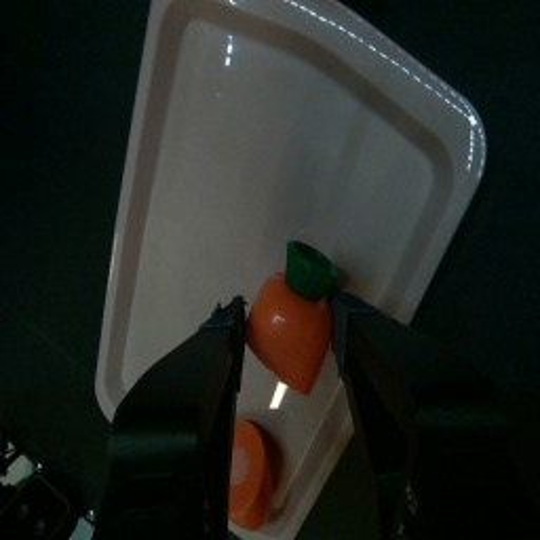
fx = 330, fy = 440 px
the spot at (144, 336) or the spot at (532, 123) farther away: The spot at (144, 336).
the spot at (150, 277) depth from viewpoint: 18.1 cm.
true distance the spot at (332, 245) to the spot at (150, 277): 10.1 cm.
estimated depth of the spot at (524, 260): 11.7 cm.
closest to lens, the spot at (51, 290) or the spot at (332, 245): The spot at (332, 245).
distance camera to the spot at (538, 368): 12.4 cm.
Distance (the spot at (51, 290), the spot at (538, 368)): 26.5 cm.
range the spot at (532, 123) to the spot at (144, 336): 19.4 cm.
